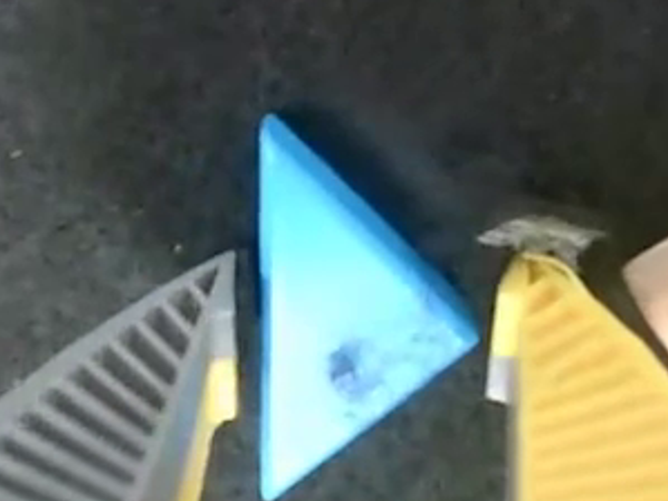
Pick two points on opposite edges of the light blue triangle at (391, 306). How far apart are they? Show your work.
True size ≈ 2.4 cm
Edges: (260, 308), (468, 306)
Size in pixels = √((468 - 260)² + (308 - 306)²) = 208 px
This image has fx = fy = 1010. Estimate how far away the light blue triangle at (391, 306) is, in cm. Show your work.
Distance from the camera = focal length × true size / size in pixels = 1010 × 2.4 / 208 = 11.7 cm
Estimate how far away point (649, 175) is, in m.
0.115
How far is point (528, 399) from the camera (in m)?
0.099
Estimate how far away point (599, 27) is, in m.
0.109
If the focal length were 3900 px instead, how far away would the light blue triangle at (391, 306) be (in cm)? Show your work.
Distance from the camera = focal length × true size / size in pixels = 3900 × 2.4 / 208 = 45.0 cm
